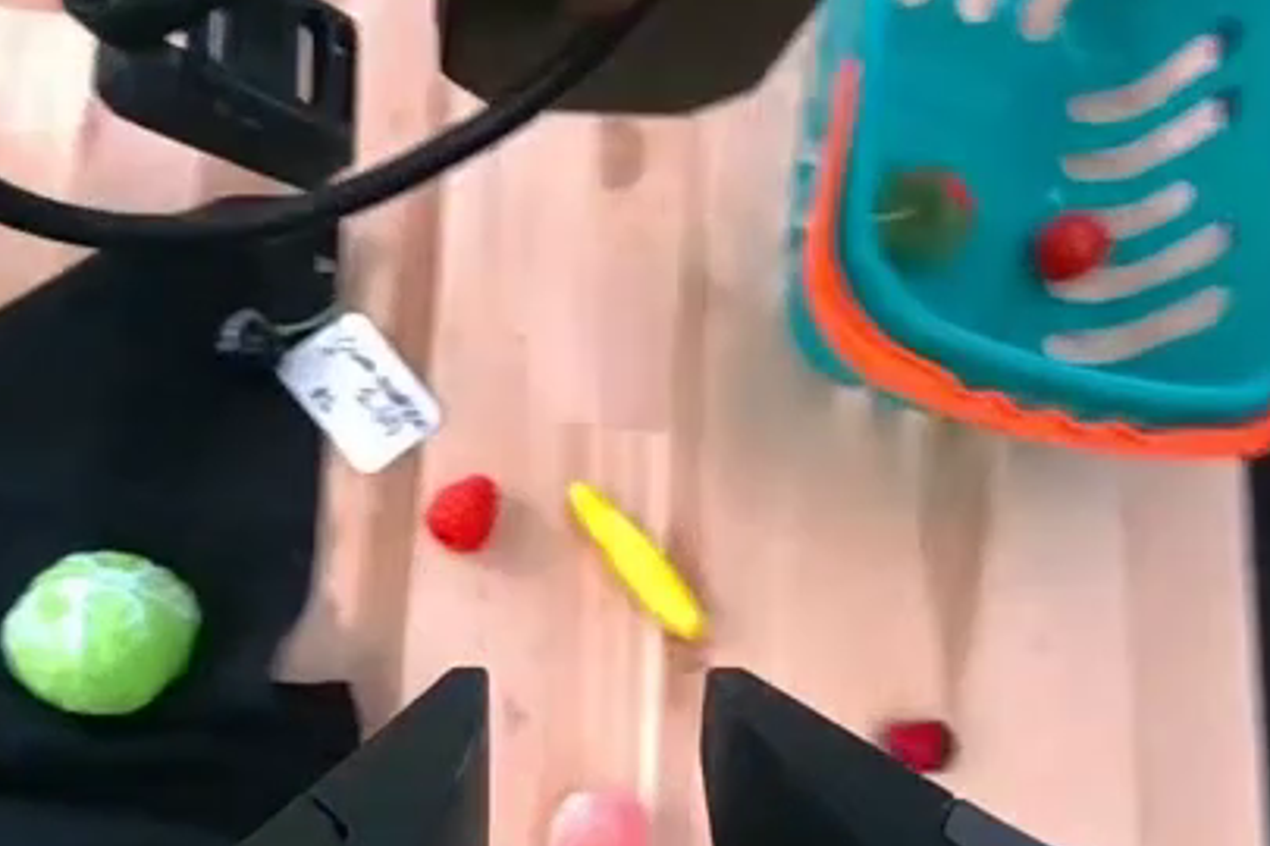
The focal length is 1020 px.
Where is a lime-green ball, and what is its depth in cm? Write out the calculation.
Pixel: (98, 628)
Opposite edges: (39, 695), (165, 569)
Span in pixels = √((165 − 39)² + (695 − 569)²) = 178 px
Real span ≈ 5.0 cm
Depth = focal length × real span / span in pixels = 1020 × 5.0 / 178 = 28.7 cm
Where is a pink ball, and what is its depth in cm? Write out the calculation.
Pixel: (600, 831)
Opposite edges: (550, 842), (647, 842)
Span in pixels = 647 − 550 = 97 px
Real span ≈ 3.1 cm
Depth = focal length × real span / span in pixels = 1020 × 3.1 / 97 = 32.6 cm
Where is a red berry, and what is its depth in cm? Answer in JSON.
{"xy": [1074, 242], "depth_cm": 37.7}
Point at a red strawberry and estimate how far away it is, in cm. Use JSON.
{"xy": [462, 515], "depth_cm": 33.6}
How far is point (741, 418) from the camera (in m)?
0.372
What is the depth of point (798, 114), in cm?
39.6
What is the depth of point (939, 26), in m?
0.410
